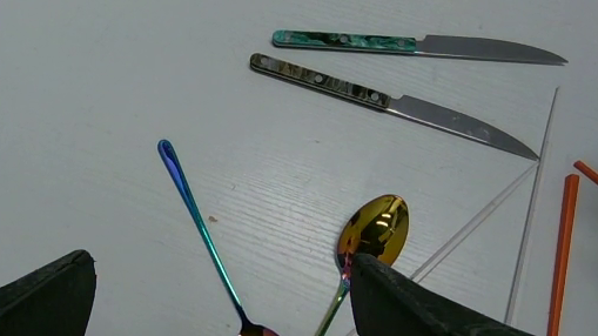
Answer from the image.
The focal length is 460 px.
### How should I move, left or right, to get my gripper in line with the red chopstick seen at (572, 180)?
Right.

### How far is the green-handled knife seen at (439, 47) from my fingertips (centimeters)?
31.8 cm.

### What's the lateral misalignment of the dark-handled knife seen at (414, 109) relative to the jaws (centimeters)?
Right: 14.3 cm.

### Would the gripper still be short of the dark-handled knife seen at (414, 109) after advancing 9 cm in the direction it points? Reply YES or NO.
YES.

